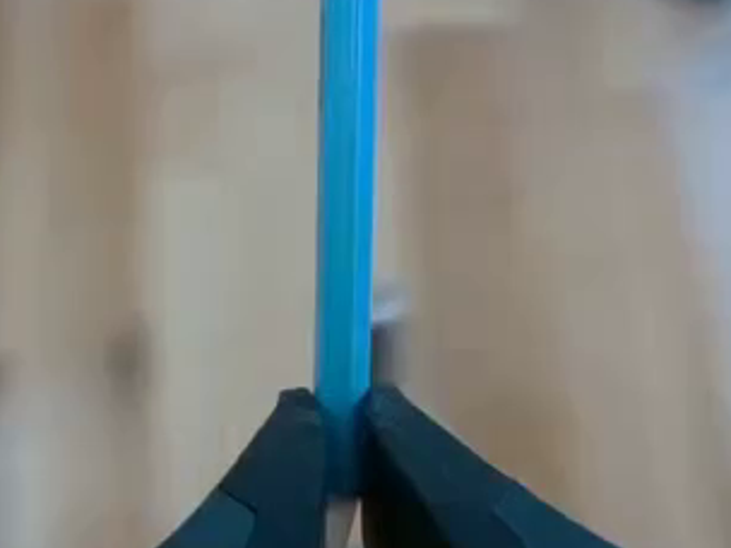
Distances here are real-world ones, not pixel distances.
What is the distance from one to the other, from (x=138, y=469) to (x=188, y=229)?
79mm

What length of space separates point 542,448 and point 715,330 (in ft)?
0.250

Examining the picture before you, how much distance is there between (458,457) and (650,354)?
0.210m

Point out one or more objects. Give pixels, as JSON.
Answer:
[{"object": "blue pencil", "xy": [347, 135]}]

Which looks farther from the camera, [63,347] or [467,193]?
[467,193]

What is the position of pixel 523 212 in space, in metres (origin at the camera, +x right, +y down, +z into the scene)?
(0.053, -0.021, 0.280)

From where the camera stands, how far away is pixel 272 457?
3.22 inches

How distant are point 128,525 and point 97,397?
0.040 m

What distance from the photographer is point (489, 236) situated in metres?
0.275

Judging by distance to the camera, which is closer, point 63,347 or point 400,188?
point 63,347

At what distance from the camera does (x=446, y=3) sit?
0.297 metres

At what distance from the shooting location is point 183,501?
0.231 metres

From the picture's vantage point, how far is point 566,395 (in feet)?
0.871

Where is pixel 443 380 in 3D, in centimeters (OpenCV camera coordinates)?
(2.4, 3.5, 25.8)

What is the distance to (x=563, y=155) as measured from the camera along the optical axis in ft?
0.951

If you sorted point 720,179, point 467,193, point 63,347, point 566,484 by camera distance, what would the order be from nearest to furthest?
point 63,347, point 566,484, point 467,193, point 720,179

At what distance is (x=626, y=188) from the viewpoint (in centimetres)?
29.1

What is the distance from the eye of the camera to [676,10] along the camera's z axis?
0.317 m
